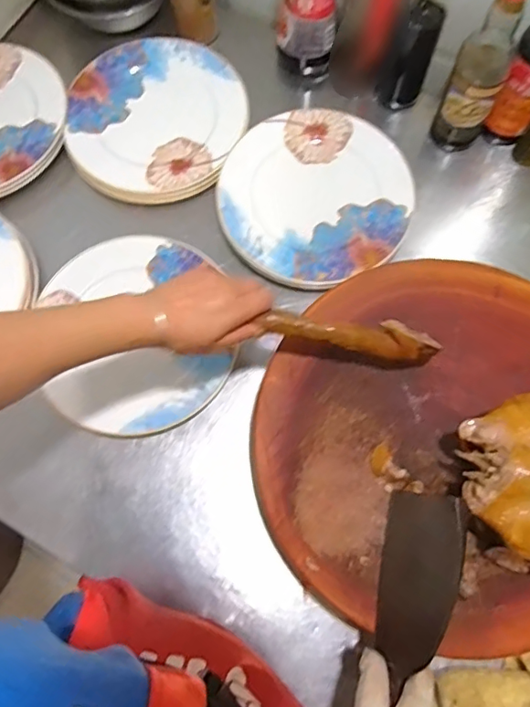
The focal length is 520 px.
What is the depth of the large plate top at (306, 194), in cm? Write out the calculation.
Edge pixels: (214, 196), (415, 196)
True size ≈ 26.7 cm
Size in pixels = 415 - 214 = 201 px
Distance from the camera = focal length · true size / size in pixels = 520 · 26.7 / 201 = 69.1 cm
